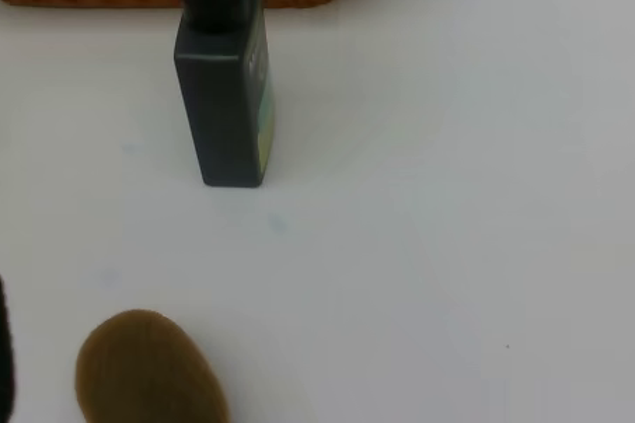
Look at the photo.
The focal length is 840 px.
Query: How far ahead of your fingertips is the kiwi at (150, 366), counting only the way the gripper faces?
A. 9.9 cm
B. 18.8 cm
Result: B.
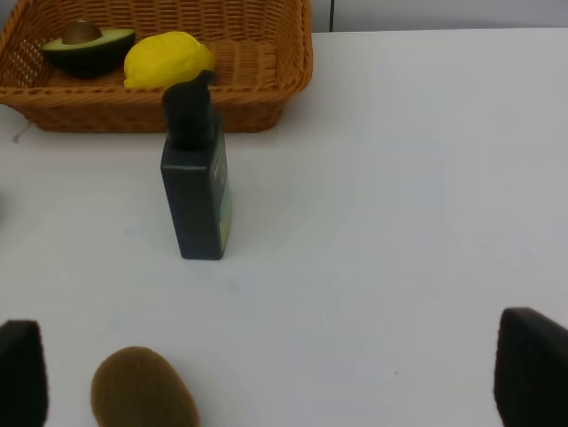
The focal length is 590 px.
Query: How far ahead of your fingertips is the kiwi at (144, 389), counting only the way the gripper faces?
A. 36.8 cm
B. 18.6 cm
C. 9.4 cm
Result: B.
